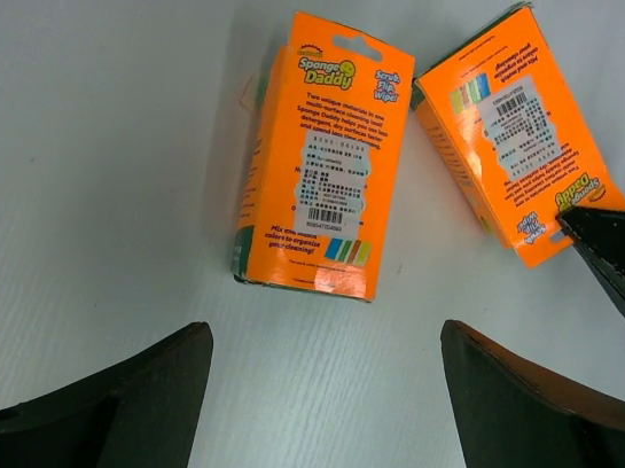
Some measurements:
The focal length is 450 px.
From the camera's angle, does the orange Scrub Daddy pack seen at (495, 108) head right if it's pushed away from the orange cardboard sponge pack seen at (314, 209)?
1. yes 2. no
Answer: 1
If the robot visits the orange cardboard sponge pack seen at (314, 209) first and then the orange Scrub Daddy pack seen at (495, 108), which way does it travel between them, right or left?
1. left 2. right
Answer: 2
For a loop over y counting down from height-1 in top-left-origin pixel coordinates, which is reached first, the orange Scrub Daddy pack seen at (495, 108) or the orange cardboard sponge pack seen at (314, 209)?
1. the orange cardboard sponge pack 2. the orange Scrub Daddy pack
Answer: 1
